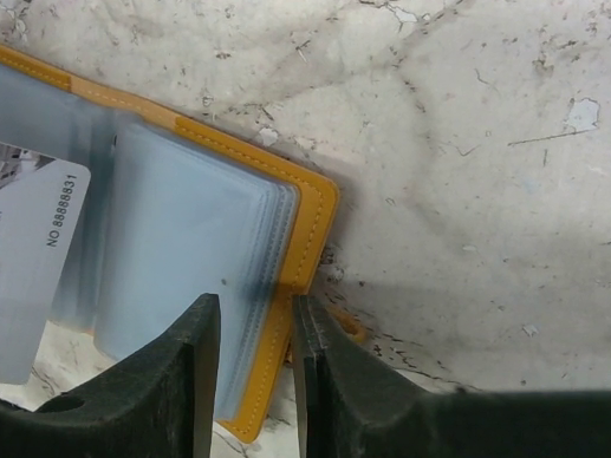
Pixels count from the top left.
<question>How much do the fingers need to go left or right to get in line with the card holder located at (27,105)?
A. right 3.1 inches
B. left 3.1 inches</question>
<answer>B</answer>
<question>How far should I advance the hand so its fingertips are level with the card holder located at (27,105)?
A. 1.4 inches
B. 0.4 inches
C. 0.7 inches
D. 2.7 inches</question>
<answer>D</answer>
